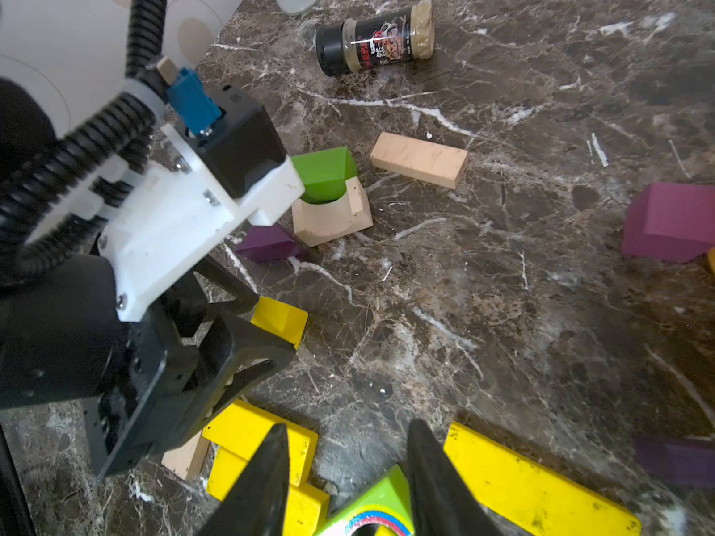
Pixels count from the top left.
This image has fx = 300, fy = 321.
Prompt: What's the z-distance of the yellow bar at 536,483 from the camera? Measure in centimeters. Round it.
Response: About 16 centimeters from the camera.

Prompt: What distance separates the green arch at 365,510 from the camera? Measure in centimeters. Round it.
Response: Maybe 17 centimeters.

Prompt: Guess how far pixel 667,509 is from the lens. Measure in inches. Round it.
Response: Maybe 6 inches.

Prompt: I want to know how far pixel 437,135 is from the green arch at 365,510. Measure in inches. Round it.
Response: Best guess: 10 inches.

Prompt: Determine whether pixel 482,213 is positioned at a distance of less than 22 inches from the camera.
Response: yes

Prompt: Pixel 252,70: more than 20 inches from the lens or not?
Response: no

